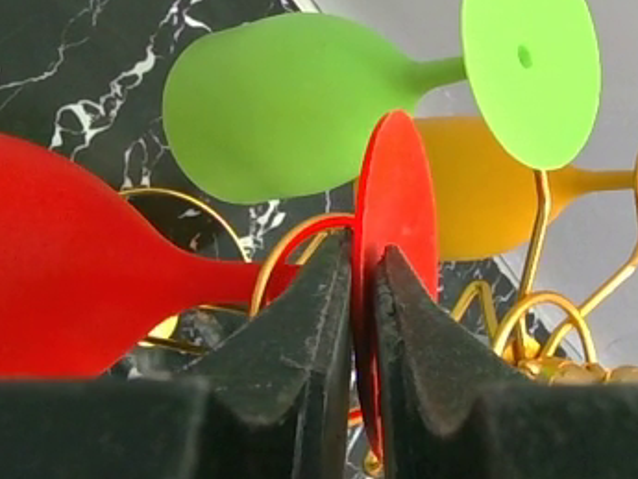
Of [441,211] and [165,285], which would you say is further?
[441,211]

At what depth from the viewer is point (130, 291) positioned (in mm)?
165

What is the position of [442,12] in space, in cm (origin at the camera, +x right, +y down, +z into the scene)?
(9.4, -17.2, 53.0)

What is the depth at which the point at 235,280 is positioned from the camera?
166mm

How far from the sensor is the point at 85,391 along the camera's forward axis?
0.117ft

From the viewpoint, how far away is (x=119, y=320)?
0.164 m

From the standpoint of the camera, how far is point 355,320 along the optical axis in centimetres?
12.7

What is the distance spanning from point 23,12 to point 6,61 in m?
0.031

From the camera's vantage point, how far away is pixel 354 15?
0.576m

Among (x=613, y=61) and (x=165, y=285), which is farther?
(x=613, y=61)

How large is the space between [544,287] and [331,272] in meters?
0.682

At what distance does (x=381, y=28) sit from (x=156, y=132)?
0.211 m

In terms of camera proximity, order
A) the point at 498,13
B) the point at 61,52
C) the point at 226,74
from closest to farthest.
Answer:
the point at 498,13 < the point at 226,74 < the point at 61,52

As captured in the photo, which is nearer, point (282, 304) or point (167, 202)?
point (282, 304)

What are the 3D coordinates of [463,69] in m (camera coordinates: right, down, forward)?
(0.048, -0.057, 0.237)

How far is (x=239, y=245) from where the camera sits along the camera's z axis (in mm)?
500

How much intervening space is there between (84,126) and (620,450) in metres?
0.446

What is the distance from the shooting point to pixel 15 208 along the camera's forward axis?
0.161 m

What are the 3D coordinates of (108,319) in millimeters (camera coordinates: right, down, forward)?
(-46, 17, 163)

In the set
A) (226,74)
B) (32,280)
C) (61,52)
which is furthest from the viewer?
(61,52)

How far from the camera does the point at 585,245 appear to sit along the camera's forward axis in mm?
680

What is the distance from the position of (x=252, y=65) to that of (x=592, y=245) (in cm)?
49.1

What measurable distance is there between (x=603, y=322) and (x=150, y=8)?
0.572 m
